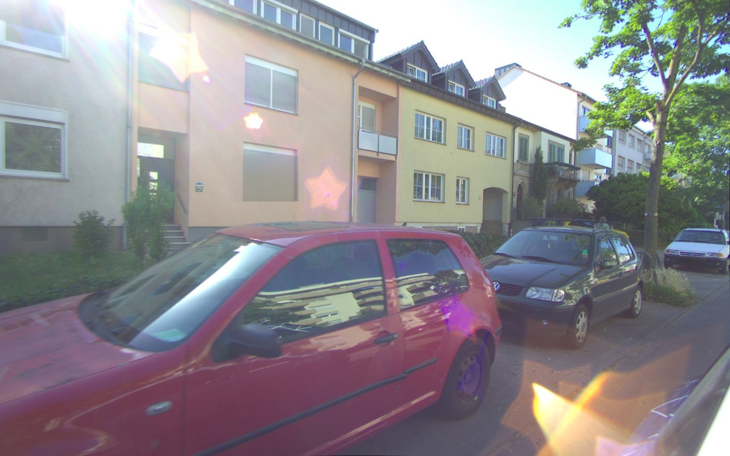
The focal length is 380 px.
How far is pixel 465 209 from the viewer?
2205 cm

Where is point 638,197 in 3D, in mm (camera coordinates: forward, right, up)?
(24753, 18294, 1690)

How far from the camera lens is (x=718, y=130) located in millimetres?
19761

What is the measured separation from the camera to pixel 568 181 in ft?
92.3

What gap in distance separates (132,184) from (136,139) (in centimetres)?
238

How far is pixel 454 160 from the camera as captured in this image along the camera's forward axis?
836 inches

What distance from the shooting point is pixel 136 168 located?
41.9 feet

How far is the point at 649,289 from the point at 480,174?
52.7 feet

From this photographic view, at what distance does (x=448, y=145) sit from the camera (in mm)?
20802

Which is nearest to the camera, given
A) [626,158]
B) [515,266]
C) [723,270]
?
[515,266]

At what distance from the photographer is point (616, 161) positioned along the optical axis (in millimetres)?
39111

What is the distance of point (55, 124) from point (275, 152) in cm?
652

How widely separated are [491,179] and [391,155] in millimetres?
8921

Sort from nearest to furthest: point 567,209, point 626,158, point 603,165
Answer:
point 567,209 < point 603,165 < point 626,158

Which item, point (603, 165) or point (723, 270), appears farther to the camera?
point (603, 165)

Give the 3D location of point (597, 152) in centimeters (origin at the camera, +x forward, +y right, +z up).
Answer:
(3196, 2012, 577)

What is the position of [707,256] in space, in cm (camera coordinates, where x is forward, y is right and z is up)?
(1191, 1097, -99)

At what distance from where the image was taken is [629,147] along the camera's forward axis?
1640 inches

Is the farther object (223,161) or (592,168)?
(592,168)

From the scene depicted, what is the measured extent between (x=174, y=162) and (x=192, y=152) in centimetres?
158

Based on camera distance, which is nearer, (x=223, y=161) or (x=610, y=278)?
(x=610, y=278)

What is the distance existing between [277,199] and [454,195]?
11.0 m

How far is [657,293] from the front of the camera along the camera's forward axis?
736 centimetres
